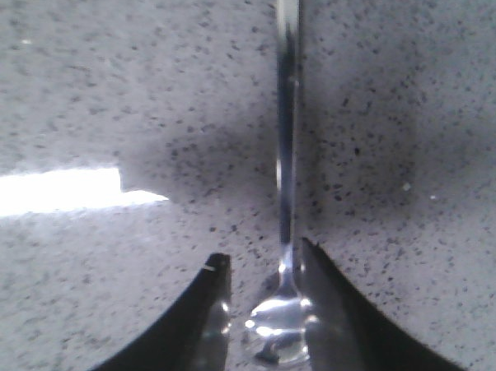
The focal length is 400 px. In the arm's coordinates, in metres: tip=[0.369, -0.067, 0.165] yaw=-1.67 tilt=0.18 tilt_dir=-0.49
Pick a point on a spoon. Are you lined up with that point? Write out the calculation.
Spoon: pixel (286, 148)
Going straight down, the gripper lands at: (261, 223)
Gap right in the picture ≈ 0.011 m
Gap up in the picture ≈ 0.031 m
Picture right, in the arm's axes = (cos(yaw), sin(yaw)) = (cos(-1.67), sin(-1.67)) = (-0.099, -0.995)
Picture up, in the arm's axes = (-sin(yaw), cos(yaw)) = (0.995, -0.099)
Move = gap right × picture right + gap up × picture up = 0.011 × (-0.099, -0.995) + 0.031 × (0.995, -0.099) = (0.030, -0.014) m
Target = tip + move = (0.369, -0.067) + (0.030, -0.014) = (0.399, -0.081) m
Length of the move = √(0.030² + (-0.014)²) = 0.033 m
Lined up (within 0.02 m)? 0.033 ≥ 0.02, so no
